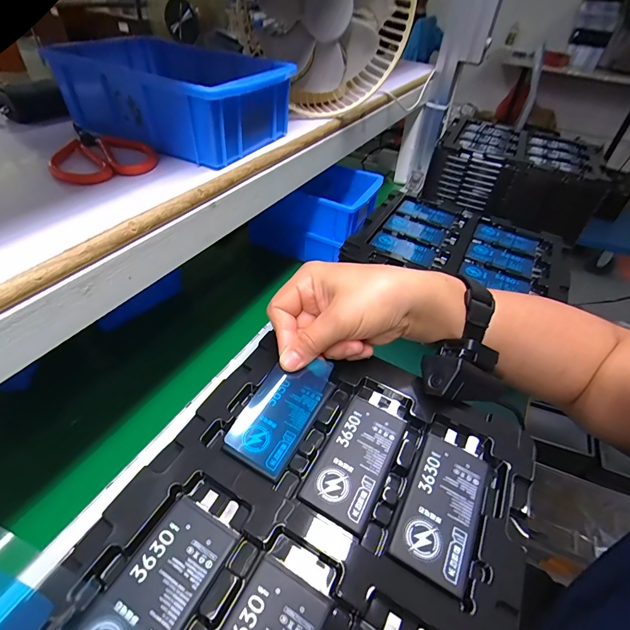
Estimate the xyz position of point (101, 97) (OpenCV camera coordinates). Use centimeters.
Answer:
(-18.9, -19.2, 32.1)

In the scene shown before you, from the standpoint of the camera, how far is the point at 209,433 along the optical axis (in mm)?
241

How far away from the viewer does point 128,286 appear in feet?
0.865

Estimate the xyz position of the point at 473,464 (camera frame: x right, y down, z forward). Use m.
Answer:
(0.107, 0.101, 0.245)

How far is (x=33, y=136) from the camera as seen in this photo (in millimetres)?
371

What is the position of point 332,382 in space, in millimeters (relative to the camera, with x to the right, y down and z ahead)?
(14, 54, 287)

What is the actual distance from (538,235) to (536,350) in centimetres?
32.2

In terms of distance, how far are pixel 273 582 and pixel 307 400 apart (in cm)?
11.1

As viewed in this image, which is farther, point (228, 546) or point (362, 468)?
point (362, 468)

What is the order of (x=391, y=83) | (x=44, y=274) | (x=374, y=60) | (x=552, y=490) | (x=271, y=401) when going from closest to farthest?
(x=44, y=274) → (x=271, y=401) → (x=374, y=60) → (x=552, y=490) → (x=391, y=83)

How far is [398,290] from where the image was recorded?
9.99 inches

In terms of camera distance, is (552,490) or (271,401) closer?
(271,401)

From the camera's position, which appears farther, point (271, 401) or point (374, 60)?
point (374, 60)

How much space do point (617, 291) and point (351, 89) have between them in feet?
7.375

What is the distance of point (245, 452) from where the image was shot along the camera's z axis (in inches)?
9.32

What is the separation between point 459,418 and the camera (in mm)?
264

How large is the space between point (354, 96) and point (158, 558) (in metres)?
0.502

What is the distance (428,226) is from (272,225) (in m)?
0.241

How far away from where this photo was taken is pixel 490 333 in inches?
11.20

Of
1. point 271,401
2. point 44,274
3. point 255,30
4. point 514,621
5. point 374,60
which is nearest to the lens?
point 514,621

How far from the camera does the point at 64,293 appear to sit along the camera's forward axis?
0.226 metres

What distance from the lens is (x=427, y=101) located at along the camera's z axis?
2.428 feet

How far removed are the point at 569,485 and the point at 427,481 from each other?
2.206 feet
